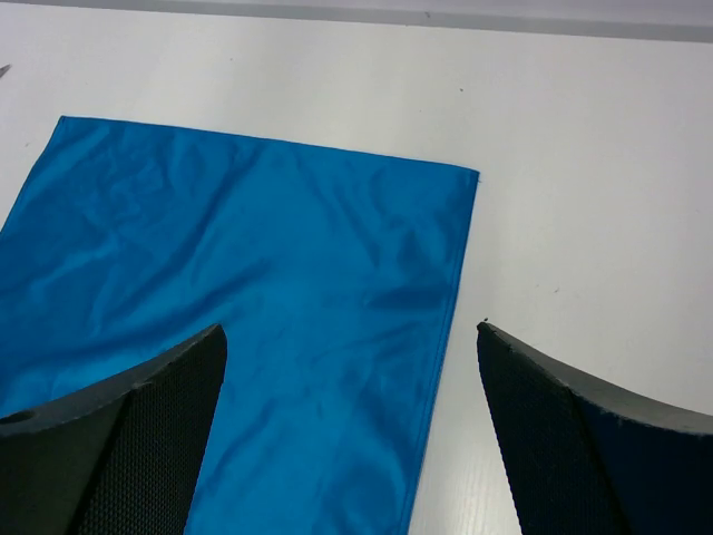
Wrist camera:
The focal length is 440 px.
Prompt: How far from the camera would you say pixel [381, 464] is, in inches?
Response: Pixel [381, 464] sits about 13.4 in away.

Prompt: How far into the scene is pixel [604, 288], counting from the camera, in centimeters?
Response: 35.4 cm.

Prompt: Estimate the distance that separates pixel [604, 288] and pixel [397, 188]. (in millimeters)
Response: Estimated: 195 mm.

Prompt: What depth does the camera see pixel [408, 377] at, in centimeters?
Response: I'd estimate 35.6 cm.

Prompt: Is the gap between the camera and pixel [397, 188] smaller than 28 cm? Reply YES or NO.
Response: NO.

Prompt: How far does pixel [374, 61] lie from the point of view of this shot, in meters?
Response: Its depth is about 0.458 m.

